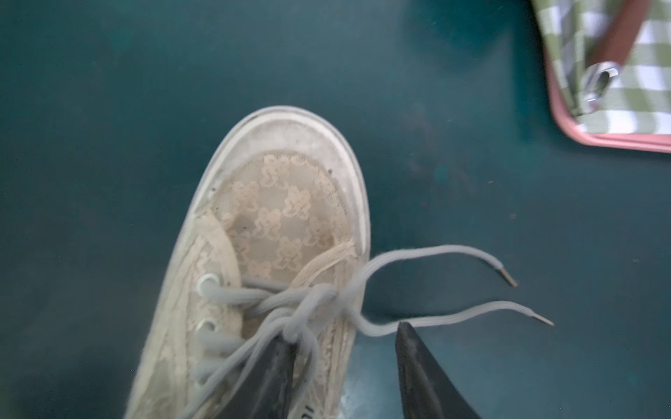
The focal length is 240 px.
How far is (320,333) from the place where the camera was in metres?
0.11

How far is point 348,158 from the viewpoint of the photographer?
153mm

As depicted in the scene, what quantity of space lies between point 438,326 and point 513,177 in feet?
0.43

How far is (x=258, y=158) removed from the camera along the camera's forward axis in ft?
0.47

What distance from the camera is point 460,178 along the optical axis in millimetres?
188

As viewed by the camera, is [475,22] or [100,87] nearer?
[100,87]

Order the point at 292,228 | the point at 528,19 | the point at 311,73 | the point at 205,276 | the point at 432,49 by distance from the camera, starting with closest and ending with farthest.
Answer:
1. the point at 205,276
2. the point at 292,228
3. the point at 311,73
4. the point at 432,49
5. the point at 528,19

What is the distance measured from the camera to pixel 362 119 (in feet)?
0.60

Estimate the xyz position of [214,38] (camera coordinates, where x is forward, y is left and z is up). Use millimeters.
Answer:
(172, 91, 115)

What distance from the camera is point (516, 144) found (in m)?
0.20

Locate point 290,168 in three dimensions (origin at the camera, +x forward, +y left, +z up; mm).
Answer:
(146, 29, 22)

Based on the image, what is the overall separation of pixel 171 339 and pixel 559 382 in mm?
262

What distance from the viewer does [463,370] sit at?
0.17 metres

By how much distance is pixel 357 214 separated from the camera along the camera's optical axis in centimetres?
14.0

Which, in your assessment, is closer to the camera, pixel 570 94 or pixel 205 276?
pixel 205 276

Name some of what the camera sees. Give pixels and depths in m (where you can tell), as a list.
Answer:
- shoe (283, 211): 0.144 m
- grey laces (276, 307)

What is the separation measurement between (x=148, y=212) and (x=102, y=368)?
0.09 m

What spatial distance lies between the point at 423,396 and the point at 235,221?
12.0cm
